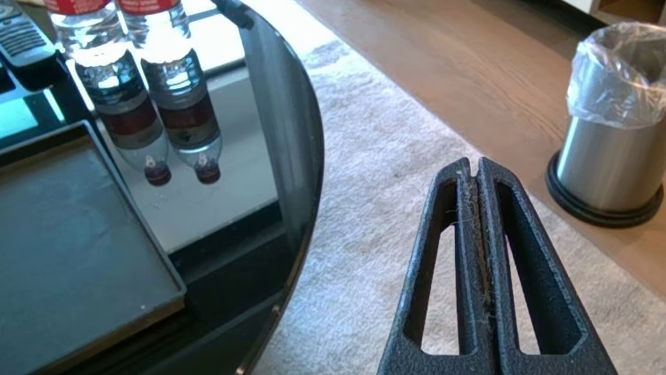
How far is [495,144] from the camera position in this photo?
47.59 inches

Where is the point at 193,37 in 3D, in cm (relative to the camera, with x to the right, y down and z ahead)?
(-15.8, -17.2, 70.9)

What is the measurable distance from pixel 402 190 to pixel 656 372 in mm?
549

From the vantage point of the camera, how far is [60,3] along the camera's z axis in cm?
62.6

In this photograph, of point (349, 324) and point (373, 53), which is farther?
point (373, 53)

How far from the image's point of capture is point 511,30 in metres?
1.535

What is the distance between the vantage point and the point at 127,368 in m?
0.393

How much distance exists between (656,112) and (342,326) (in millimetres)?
584

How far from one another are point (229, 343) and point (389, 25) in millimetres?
1325

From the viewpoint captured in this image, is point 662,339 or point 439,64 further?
point 439,64

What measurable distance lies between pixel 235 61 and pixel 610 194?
70.0cm

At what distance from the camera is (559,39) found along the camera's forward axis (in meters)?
1.493

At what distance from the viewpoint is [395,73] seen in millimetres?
1423

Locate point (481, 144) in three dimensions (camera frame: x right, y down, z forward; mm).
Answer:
(316, -89, 1211)

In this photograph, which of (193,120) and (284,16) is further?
(284,16)

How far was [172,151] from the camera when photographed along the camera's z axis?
0.569 metres

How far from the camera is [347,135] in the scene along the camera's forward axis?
125.1 centimetres
